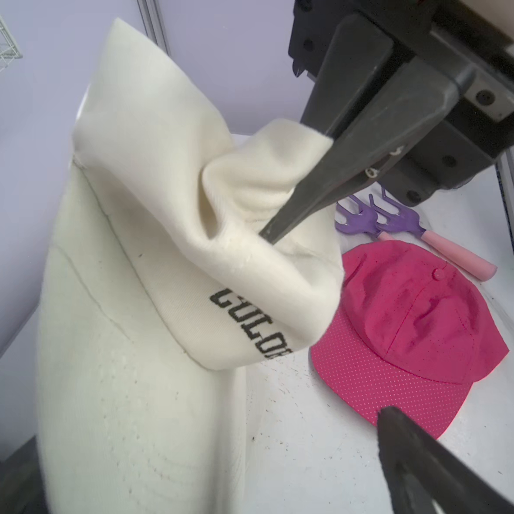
Side of the pink cap with respect to the end effector: left or right?
right
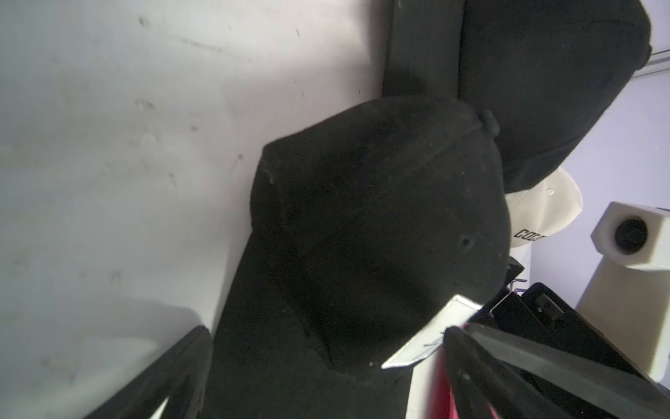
Side of the cap at pixel <545, 207> with respect to the end effector: left or right?
right
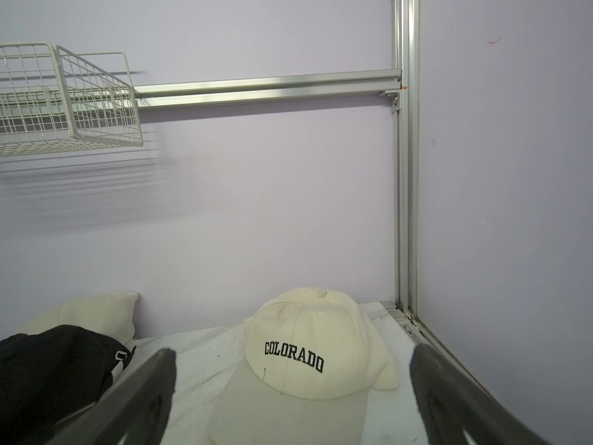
Side of the cap at pixel <316, 353> with respect to the end effector: left or right?
right
